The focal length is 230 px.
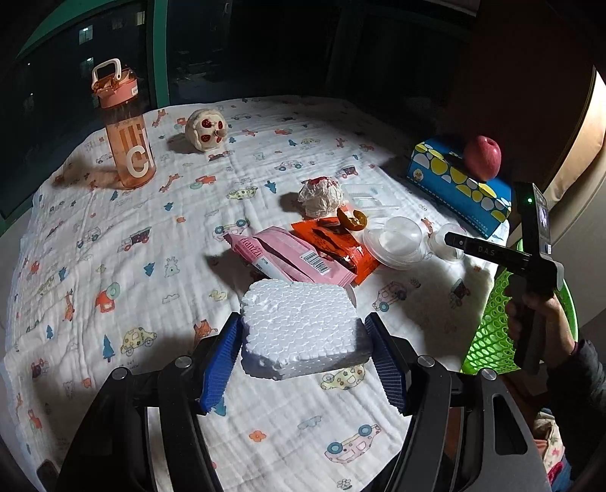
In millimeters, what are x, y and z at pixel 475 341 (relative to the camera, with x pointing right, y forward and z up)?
(352, 355, -171)

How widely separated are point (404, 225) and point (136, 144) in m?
0.439

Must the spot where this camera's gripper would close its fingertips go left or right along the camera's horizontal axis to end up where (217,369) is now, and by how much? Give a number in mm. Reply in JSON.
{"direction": "left", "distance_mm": 30}

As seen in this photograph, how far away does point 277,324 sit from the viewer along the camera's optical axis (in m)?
0.106

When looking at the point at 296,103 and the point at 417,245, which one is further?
the point at 296,103

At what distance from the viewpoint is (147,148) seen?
295 mm

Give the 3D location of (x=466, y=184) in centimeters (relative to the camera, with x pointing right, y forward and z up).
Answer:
(29.4, 32.7, 13.1)

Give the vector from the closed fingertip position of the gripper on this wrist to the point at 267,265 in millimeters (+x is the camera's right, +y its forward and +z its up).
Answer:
(-32, 82, 28)

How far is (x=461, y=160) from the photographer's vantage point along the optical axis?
0.361 metres

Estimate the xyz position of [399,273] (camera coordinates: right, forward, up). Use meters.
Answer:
(0.125, 0.281, -0.021)

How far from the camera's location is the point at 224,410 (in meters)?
0.166

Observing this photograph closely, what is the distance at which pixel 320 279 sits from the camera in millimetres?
216

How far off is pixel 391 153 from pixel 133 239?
55.4 cm

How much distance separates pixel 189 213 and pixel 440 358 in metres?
0.372

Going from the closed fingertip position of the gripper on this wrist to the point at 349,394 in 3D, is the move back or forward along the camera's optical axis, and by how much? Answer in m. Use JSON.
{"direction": "forward", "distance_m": 0.057}

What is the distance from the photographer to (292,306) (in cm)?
11.6

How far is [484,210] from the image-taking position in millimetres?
323

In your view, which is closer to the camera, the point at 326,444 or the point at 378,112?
the point at 326,444

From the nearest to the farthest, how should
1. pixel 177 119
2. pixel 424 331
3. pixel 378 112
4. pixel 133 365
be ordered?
pixel 133 365 < pixel 424 331 < pixel 177 119 < pixel 378 112

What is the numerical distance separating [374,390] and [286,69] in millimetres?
815

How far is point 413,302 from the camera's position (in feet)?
0.841

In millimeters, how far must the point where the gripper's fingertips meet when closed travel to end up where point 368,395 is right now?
127

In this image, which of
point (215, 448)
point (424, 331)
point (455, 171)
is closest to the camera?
point (215, 448)

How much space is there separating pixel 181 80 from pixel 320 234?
1.800 ft

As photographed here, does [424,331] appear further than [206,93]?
No

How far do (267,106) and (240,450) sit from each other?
0.740m

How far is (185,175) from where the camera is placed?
0.351 meters
